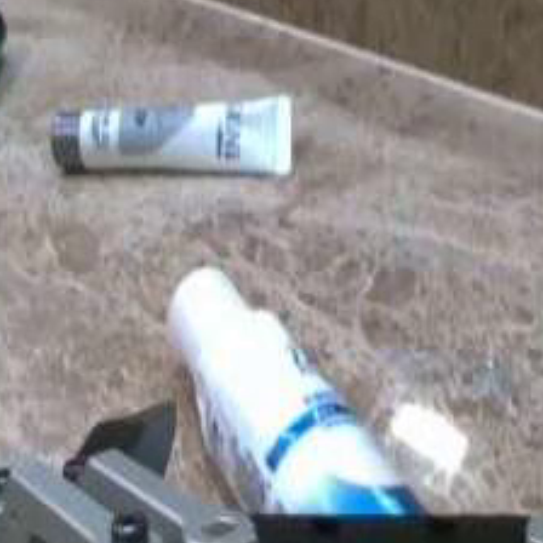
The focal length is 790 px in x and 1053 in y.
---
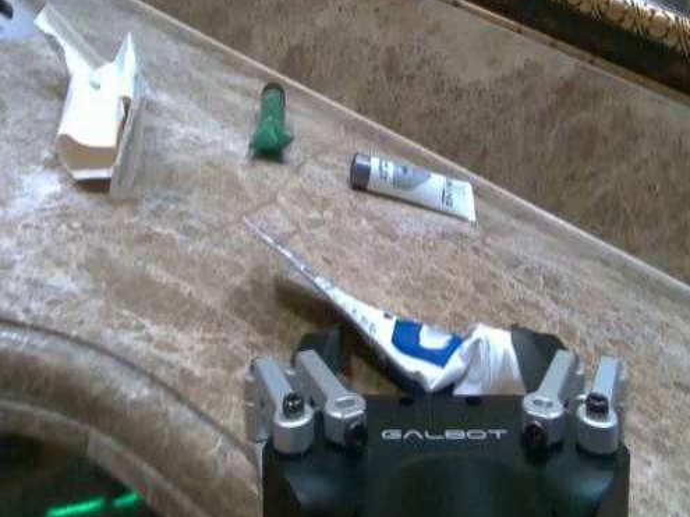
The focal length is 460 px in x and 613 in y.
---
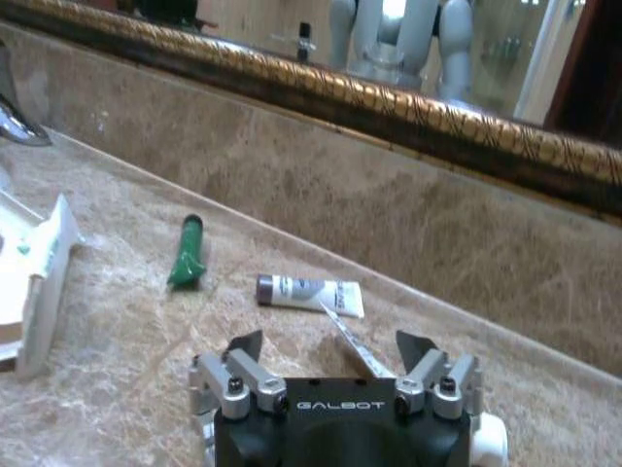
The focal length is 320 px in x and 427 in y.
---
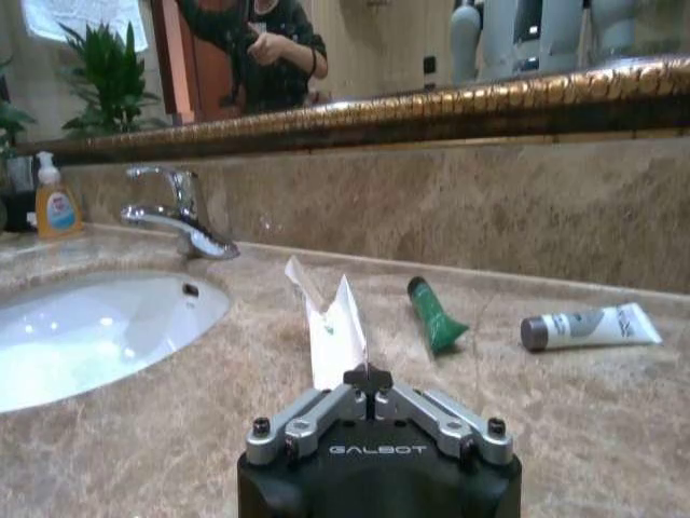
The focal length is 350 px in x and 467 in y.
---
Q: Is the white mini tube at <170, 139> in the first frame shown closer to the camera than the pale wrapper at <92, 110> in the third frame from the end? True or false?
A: false
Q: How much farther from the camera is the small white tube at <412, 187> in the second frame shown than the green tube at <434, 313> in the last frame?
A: 2.3 inches
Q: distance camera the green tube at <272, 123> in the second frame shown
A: about 14.9 inches
